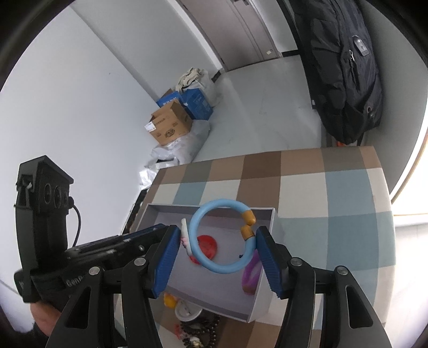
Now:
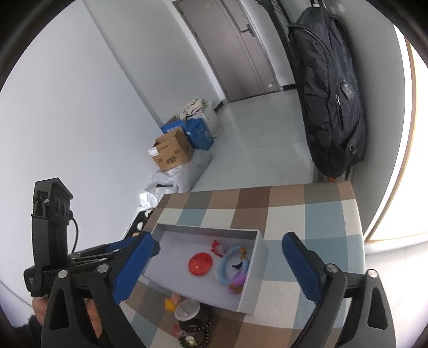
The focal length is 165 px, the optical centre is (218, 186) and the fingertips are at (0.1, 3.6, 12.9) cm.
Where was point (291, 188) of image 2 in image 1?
[306, 152]
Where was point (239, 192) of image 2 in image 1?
[244, 159]
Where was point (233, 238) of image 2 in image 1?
[242, 219]
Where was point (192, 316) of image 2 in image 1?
[194, 317]
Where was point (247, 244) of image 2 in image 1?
[260, 225]
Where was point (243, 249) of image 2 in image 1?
[254, 232]
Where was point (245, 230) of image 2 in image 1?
[257, 209]
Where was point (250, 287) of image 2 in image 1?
[265, 281]
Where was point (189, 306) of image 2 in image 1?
[190, 305]
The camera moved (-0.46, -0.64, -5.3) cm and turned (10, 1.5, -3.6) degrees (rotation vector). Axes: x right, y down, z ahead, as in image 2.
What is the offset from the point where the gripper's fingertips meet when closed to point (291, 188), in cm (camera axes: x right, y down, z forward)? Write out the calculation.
Same point in image 1: (306, 152)
Lens distortion: too large to triangulate
Depth by eye ≈ 27.9 cm
Right of the camera ≈ 13.1 cm
Down from the camera ≈ 0.3 cm
From the fingertips = (right, down, depth) − fingertips = (13.1, 0.3, 27.9) − (0.1, 3.6, 12.9) = (13.0, -3.3, 15.0) cm
Is that point where the fingertips would close? no
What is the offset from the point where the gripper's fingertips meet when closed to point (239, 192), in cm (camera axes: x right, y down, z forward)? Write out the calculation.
Same point in image 1: (244, 159)
Lens distortion: small
Without the rotation = (244, 159) rotated by (-10, -1.5, 3.6) degrees = (240, 190)
Parallax in y = 190 − 192 = -2 px, too small to triangulate
Depth by eye ≈ 32.9 cm
Right of the camera ≈ 4.3 cm
Down from the camera ≈ 1.3 cm
From the fingertips = (right, down, depth) − fingertips = (4.3, 1.3, 32.9) − (0.1, 3.6, 12.9) = (4.2, -2.3, 20.0) cm
Is that point where the fingertips would close? no
